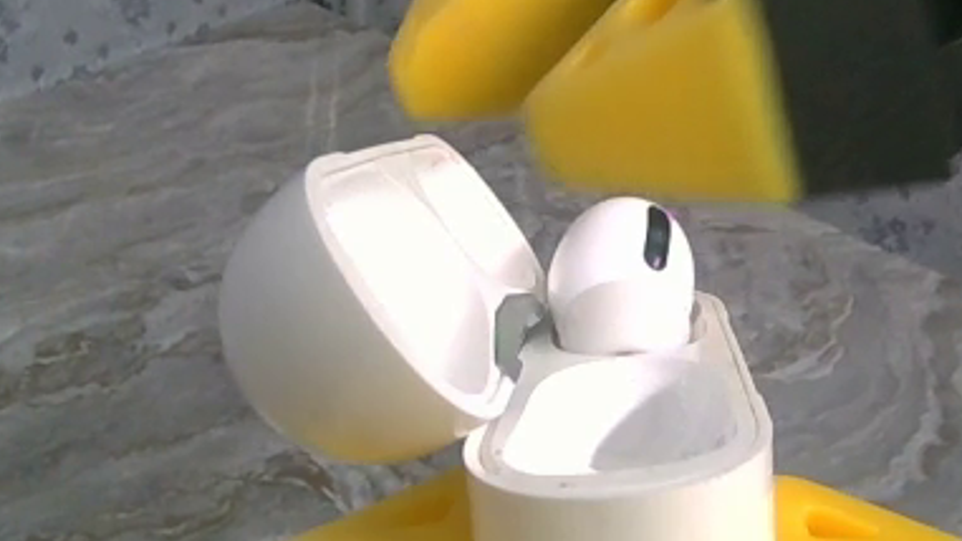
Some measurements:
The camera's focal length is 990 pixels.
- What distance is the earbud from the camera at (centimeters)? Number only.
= 9.0
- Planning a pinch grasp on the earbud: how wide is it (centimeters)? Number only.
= 1.4
